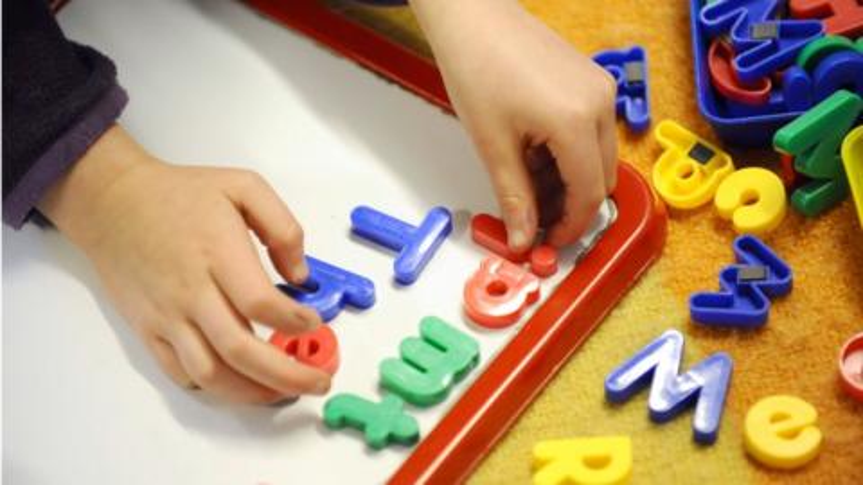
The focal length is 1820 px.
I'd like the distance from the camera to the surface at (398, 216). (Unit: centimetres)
66.1

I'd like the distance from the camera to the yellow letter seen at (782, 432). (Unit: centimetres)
59.1

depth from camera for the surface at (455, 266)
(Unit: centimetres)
64.4

